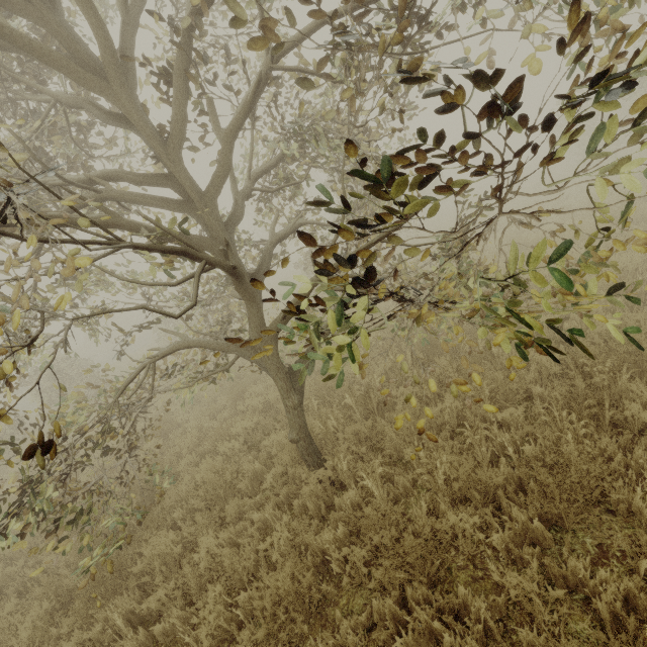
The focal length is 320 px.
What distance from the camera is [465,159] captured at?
58.9 inches

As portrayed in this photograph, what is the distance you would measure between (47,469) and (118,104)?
4414mm

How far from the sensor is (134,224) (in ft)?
10.8

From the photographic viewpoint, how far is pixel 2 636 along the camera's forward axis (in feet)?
13.8

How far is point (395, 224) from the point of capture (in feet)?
5.67

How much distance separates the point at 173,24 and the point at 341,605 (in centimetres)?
583

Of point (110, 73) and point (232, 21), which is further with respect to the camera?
point (110, 73)

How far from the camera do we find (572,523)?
10.6ft

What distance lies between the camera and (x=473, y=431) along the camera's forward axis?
4.06 meters

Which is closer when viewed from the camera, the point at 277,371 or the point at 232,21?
the point at 232,21

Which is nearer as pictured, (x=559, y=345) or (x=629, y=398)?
(x=629, y=398)

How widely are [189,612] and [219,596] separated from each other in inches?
19.5

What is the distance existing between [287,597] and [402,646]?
3.68 ft

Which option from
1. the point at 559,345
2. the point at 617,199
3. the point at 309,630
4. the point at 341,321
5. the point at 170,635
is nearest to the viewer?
the point at 341,321

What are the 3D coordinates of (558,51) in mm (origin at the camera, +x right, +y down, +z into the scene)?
(984, -1141, 1354)

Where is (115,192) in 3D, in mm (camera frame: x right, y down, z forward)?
(-2516, -1586, 3918)

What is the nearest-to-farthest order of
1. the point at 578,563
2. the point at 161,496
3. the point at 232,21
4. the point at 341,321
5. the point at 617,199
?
1. the point at 341,321
2. the point at 232,21
3. the point at 578,563
4. the point at 161,496
5. the point at 617,199

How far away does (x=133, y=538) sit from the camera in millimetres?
5031

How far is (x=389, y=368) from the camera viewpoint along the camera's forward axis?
726 cm

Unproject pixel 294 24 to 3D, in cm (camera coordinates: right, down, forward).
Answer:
(-20, -203, 220)

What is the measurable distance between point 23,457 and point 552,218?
15181 mm

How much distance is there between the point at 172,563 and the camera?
4.40 m

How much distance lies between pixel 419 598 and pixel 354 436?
2.24m
